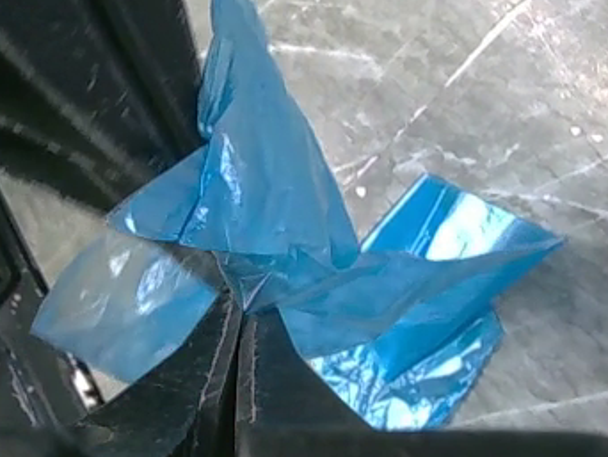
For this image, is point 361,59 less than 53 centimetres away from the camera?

Yes

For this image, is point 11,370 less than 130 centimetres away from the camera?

Yes

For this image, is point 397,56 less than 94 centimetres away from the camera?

Yes

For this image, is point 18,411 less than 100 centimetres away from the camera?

Yes

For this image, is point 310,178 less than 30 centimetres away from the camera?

Yes

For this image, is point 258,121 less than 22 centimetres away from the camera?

Yes

